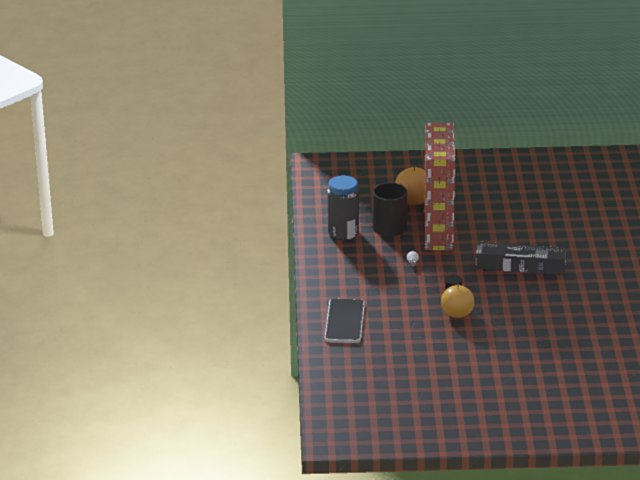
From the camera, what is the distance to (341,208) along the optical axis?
15.433ft

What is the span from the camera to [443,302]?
4.478m

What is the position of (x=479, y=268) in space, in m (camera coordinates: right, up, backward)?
(0.327, -0.058, -4.648)

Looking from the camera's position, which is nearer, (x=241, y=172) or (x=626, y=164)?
(x=626, y=164)

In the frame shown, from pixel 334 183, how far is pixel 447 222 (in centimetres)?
24.8

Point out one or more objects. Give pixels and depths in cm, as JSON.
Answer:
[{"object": "box", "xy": [520, 258], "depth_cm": 462.0}, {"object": "jar", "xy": [343, 208], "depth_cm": 470.4}]

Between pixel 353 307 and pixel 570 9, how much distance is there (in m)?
0.916

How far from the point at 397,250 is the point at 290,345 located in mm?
769

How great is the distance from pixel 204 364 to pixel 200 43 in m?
1.725

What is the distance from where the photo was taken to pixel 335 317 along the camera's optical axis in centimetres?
448.9

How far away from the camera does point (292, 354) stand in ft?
17.797

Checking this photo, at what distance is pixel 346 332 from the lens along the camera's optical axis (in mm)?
4444

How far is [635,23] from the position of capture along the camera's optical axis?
4.986 m

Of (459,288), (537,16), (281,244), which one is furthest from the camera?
(281,244)

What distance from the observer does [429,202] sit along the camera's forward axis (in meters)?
4.652

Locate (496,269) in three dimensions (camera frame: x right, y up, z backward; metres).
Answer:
(0.361, -0.060, -4.643)

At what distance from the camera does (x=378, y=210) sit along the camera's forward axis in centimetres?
473.9

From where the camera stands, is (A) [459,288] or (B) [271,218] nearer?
(A) [459,288]
